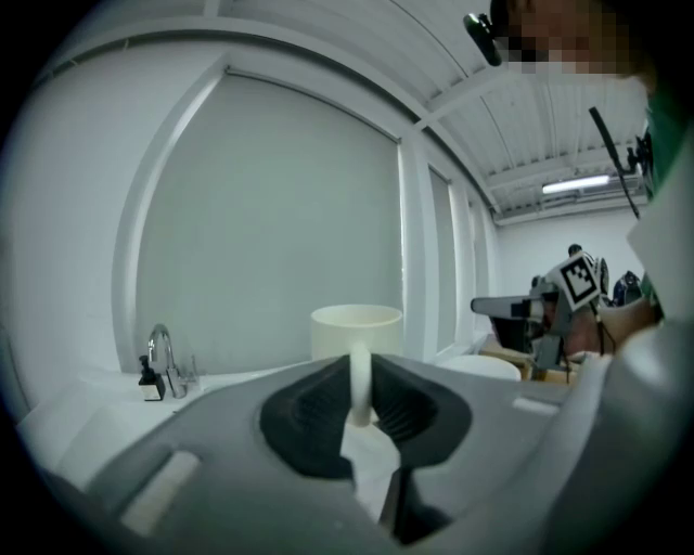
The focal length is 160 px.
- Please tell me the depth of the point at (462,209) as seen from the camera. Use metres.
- ~1.869 m
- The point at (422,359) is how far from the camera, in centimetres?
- ~111.1 cm
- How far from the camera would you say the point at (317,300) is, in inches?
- ~33.8 in
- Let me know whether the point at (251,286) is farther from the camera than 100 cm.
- No
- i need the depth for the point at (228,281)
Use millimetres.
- ~633 mm
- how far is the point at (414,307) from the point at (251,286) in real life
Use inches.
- ~43.0 in
